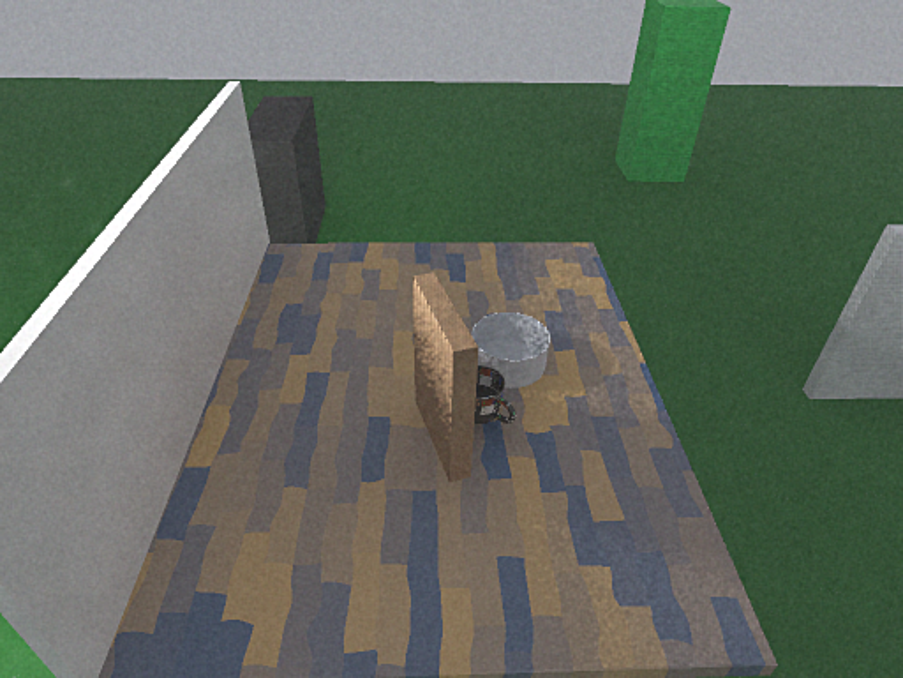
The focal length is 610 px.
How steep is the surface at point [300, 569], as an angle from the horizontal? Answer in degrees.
0
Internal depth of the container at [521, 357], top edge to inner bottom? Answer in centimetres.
6.0
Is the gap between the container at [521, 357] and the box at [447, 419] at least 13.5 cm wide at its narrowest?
no
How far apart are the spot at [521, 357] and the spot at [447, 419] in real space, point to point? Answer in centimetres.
31.8
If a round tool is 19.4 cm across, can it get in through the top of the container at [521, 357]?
no
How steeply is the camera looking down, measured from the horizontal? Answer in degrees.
38
